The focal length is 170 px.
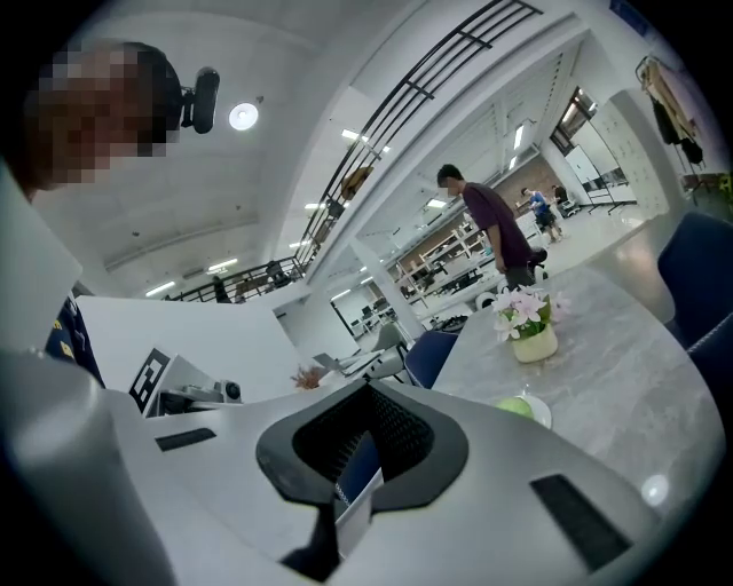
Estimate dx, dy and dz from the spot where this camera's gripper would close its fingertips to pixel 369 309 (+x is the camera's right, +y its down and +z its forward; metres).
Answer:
(0.117, 0.442, 6.621)

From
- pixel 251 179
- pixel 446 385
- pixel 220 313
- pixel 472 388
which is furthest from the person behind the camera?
pixel 251 179

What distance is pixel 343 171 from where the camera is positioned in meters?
3.195

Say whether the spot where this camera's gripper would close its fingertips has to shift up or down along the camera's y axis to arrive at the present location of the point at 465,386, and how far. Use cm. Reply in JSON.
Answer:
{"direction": "down", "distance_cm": 22.9}

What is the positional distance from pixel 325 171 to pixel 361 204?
130.93 inches

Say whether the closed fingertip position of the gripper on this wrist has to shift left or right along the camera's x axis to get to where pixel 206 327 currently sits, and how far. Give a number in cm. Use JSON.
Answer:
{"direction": "left", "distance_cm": 232.4}

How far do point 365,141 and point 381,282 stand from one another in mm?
2541

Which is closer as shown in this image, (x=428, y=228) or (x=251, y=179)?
(x=428, y=228)

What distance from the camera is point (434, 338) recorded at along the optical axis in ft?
2.835

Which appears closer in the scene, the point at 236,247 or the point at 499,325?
the point at 499,325

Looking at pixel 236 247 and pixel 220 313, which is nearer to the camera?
pixel 220 313

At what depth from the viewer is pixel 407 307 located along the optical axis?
3.067m

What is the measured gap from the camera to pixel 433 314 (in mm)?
3135

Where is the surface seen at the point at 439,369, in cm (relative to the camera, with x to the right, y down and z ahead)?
(32.4, 32.2, 70.3)

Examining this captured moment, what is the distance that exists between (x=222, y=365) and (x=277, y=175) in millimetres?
4573

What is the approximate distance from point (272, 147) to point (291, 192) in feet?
4.265

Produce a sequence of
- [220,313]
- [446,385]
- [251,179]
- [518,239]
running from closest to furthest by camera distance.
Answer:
[446,385] → [518,239] → [220,313] → [251,179]

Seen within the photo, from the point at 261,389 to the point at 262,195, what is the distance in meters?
5.311

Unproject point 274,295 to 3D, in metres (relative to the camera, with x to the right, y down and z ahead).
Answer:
(-2.412, -0.032, 4.190)

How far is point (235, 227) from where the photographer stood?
15.672 ft

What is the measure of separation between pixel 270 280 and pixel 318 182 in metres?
3.555

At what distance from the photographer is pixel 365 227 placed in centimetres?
326.2

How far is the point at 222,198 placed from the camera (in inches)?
142.40

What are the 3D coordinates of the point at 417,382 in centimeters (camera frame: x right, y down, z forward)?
(21.1, 35.6, 65.6)

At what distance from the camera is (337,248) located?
364.9 cm

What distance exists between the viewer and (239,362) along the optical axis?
2.082 meters

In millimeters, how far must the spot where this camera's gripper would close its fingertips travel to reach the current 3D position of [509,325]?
433
